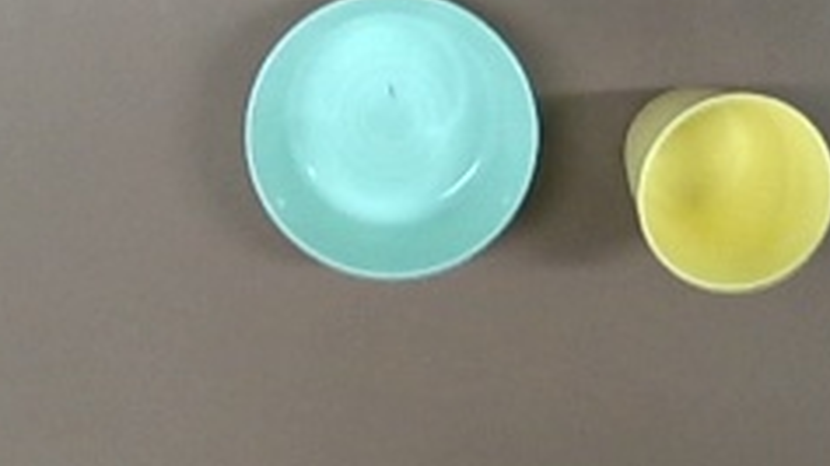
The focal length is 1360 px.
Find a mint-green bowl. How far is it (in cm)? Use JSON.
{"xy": [393, 110], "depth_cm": 59.9}
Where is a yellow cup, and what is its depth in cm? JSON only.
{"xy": [730, 166], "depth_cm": 56.1}
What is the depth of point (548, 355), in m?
0.617
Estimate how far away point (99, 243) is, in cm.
60.8
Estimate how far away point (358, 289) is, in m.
0.612
